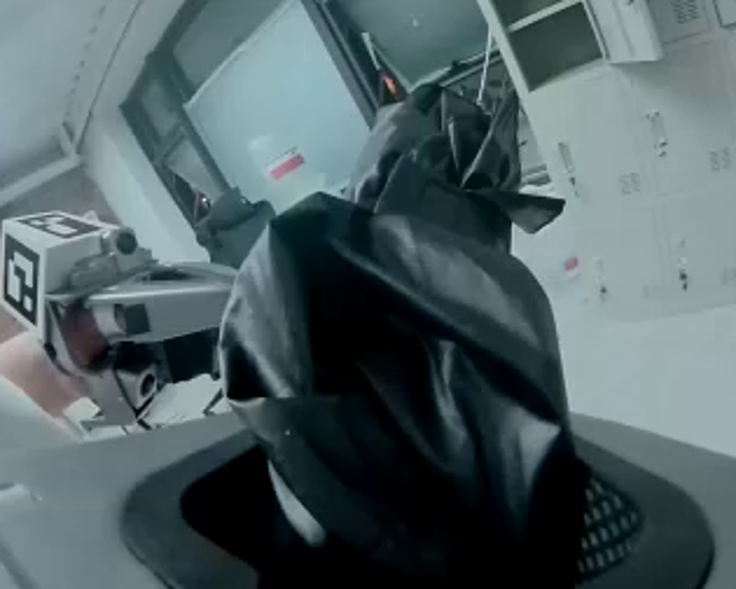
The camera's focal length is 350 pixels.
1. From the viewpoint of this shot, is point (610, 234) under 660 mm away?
No.
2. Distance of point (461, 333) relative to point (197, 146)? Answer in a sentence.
I'd say 3458 mm.
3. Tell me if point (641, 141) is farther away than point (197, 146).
No.
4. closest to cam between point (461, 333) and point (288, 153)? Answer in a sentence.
Point (461, 333) is nearer.
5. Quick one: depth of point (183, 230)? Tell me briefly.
Estimated at 3712 mm.
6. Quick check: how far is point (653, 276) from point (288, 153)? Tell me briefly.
~1763 mm
